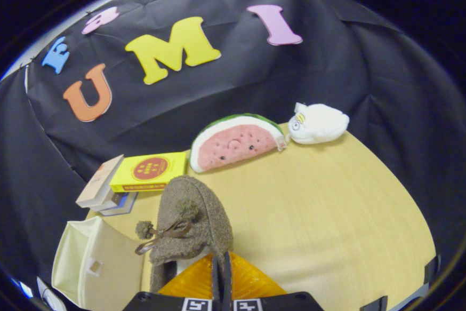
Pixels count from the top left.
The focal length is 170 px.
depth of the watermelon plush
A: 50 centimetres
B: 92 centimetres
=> A
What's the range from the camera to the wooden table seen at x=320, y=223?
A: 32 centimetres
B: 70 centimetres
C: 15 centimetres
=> A
